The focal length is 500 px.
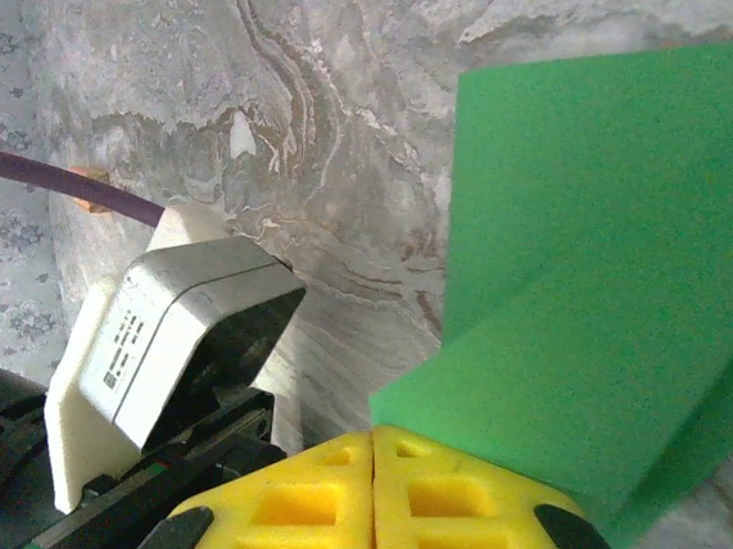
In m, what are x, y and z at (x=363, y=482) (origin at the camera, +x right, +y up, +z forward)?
(0.000, -0.029, 0.071)

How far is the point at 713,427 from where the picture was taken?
0.075 m

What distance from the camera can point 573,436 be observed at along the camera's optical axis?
0.070 m

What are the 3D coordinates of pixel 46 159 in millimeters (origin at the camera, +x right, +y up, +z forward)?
(-365, 131, 565)

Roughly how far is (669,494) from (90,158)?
1.417 ft

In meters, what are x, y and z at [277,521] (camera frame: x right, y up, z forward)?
(-0.013, -0.036, 0.073)

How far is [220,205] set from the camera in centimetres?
21.6

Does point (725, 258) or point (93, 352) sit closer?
point (725, 258)

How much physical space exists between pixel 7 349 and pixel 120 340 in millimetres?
653

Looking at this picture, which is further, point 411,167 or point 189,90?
point 189,90

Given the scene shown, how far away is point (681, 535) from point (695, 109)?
0.071m

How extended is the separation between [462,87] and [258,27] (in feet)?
0.322

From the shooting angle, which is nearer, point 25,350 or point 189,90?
point 189,90

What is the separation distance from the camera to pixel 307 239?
16.6 centimetres

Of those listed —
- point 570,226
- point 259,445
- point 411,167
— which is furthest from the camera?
point 259,445

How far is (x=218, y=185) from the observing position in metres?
0.214

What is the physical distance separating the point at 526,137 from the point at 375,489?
2.65 inches

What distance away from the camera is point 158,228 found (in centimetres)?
14.7

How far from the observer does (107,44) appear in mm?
316

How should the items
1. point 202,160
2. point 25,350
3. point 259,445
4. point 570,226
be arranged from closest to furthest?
point 570,226, point 259,445, point 202,160, point 25,350

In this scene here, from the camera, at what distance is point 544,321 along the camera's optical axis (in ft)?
0.243

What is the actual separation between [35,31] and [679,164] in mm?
633

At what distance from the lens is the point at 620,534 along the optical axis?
3.52 inches
